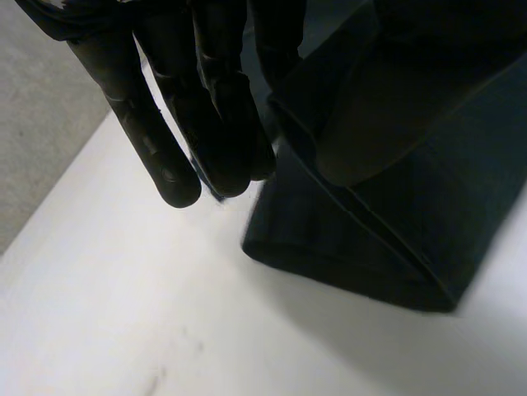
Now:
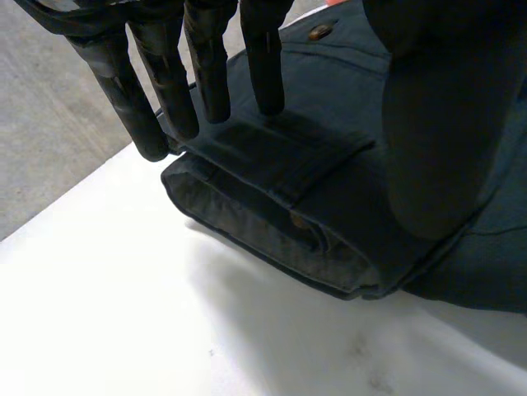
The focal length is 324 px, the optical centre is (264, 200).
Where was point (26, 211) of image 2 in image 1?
[74, 144]
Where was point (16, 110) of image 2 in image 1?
[37, 48]
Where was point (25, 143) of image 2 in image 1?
[55, 80]
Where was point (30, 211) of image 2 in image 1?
[77, 144]
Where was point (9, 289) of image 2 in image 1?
[113, 191]
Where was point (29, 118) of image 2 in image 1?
[51, 54]
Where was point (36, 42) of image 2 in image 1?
out of view
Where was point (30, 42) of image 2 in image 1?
out of view
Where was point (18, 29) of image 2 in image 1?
out of view
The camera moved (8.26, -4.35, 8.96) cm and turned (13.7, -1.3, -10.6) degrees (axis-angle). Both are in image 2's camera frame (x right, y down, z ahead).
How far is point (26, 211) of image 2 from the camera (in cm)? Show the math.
Match in image 1: (74, 144)
Lens distortion: small
With the camera's turn undone = (74, 144) rotated by (-13.7, 1.3, 10.6) degrees = (94, 190)
Disparity in x = 94 - 26 = 68 px
Pixels from centre = 94 - 264 = -170 px
Depth = (focal length · move right - pixels from centre · move ahead) / disparity = (324 · 8.26 - (-170) · 8.96) / 68 = (2676.24 - (-1523.2)) / 68 = 4199.44 / 68 = 61.8 cm
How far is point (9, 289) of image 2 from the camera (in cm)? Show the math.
Match in image 1: (113, 191)
Lens distortion: small
With the camera's turn undone = (113, 191) rotated by (-13.7, 1.3, 10.6) degrees = (117, 241)
Disparity in x = 117 - 9 = 108 px
Pixels from centre = 117 - 264 = -147 px
Depth = (focal length · move right - pixels from centre · move ahead) / disparity = (324 · 8.26 - (-147) · 8.96) / 108 = (2676.24 - (-1317.12)) / 108 = 3993.36 / 108 = 37.0 cm
